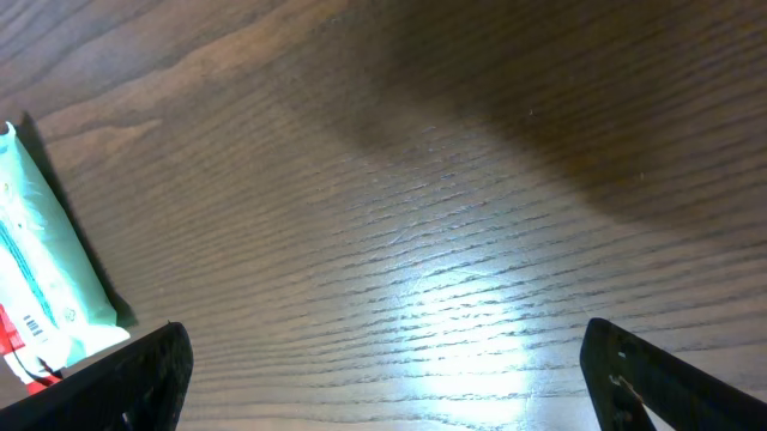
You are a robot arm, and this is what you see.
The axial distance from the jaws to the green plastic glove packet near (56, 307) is 10.1 cm.
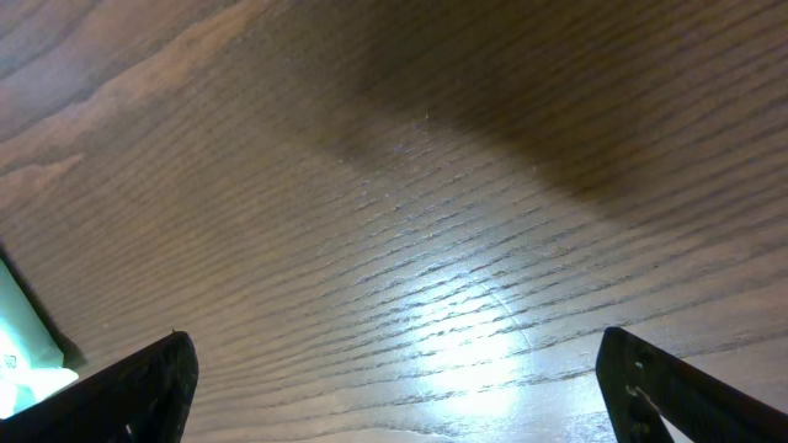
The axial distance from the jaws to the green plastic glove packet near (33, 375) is 8.8 cm.
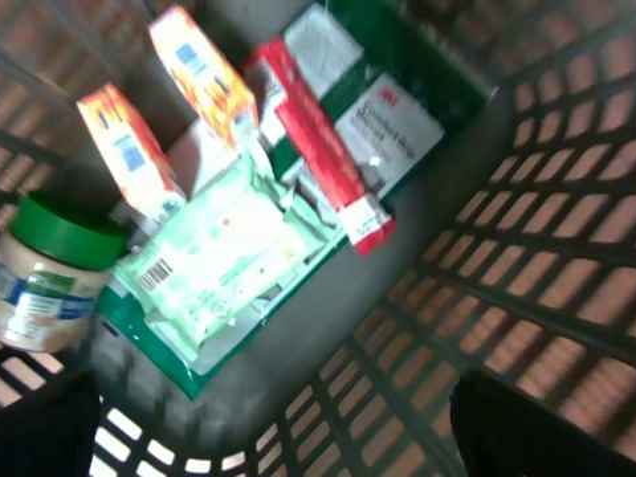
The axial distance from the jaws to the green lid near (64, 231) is 14.7 cm.
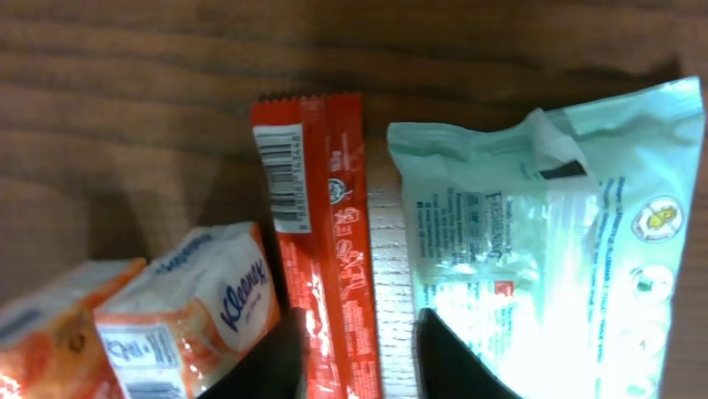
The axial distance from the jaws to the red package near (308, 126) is 3.3 cm.
